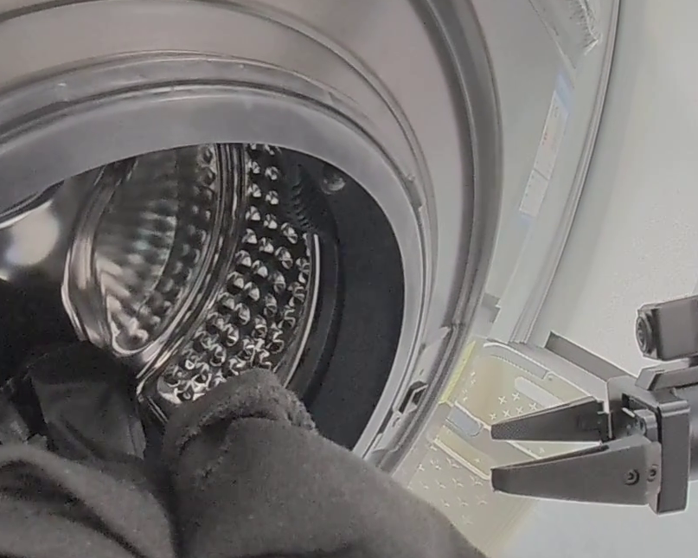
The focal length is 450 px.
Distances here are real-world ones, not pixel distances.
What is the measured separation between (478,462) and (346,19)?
0.583 metres

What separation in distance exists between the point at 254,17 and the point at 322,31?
0.027 metres

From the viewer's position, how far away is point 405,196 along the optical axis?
0.654 feet

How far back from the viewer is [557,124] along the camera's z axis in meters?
0.327

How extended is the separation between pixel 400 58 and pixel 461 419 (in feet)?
1.750

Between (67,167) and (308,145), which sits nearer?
(67,167)

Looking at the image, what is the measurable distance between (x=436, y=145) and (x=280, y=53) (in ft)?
0.339

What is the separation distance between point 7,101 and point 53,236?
31.1cm

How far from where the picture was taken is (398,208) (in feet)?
0.651

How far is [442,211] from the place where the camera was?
0.239 m

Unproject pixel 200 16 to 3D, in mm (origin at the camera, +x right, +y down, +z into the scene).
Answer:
(-33, -65, 97)

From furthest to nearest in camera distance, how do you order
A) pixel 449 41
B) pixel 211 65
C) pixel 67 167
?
1. pixel 449 41
2. pixel 211 65
3. pixel 67 167

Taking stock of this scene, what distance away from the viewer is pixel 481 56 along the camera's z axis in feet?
0.658

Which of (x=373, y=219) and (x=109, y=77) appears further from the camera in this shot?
(x=373, y=219)

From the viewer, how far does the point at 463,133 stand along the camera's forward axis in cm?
22.0

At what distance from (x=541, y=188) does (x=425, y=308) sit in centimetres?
15.0

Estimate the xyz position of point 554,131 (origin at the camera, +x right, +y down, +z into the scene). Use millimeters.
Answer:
(154, -102, 327)

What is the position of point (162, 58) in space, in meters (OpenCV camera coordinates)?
(-0.041, -0.053, 0.092)

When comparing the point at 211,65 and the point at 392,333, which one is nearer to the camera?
the point at 211,65

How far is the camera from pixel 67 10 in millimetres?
71

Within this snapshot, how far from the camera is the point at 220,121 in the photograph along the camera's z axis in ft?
0.362

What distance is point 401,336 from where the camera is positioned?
260 millimetres

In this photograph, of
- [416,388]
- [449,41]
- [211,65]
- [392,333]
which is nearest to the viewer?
[211,65]
